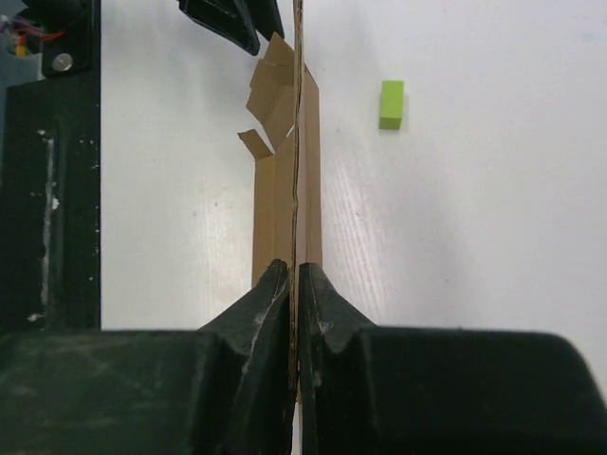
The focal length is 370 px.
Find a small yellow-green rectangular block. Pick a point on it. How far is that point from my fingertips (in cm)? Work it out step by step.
Where the fingertips would meet: at (294, 271), depth ≈ 14.9 cm
Small yellow-green rectangular block: at (393, 89), depth ≈ 42.8 cm
Forward = object depth - fingertip depth = 42.8 - 14.9 = 27.9 cm
Right of the fingertips ≈ 10.9 cm
Down from the fingertips ≈ -17.4 cm
Straight-line distance = √(forward² + right² + down²) = √(27.9² + 10.9² + (-17.4)²) = 34.6 cm
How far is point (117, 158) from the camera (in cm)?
47.1
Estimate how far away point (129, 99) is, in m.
0.495
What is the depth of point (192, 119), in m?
0.474
